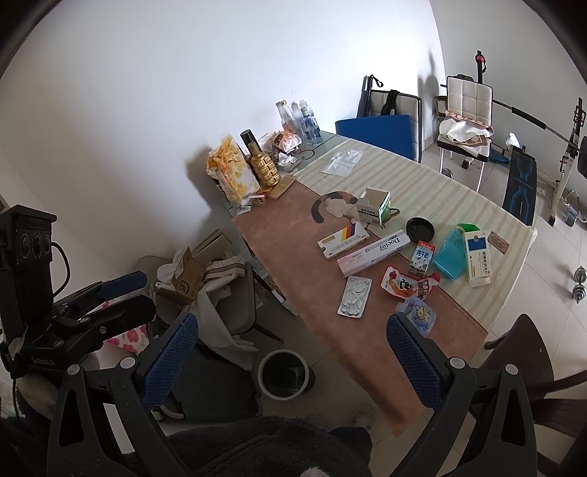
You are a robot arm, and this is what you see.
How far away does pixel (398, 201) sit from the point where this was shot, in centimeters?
68.0 centimeters
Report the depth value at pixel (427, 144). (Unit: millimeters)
1844 millimeters
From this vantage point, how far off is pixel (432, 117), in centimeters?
166.5 centimeters
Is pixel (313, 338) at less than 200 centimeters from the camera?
Yes
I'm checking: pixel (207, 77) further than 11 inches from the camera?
Yes
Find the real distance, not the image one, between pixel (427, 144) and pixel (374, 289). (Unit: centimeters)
212.6 centimeters
